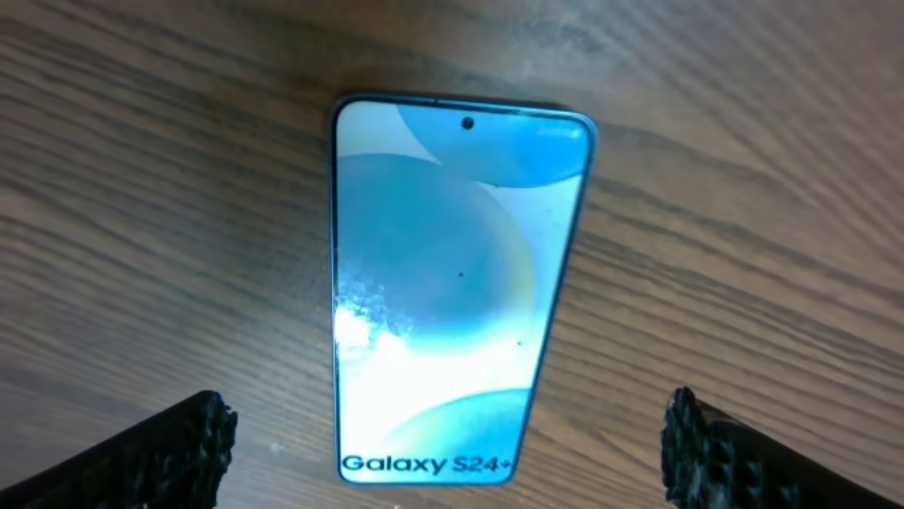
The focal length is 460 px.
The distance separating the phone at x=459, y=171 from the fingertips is 0.070m.
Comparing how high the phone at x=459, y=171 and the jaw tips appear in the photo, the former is higher.
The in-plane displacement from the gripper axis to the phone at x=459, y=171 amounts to 0.003m right and 0.035m up.
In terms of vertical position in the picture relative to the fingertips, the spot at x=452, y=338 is further up.
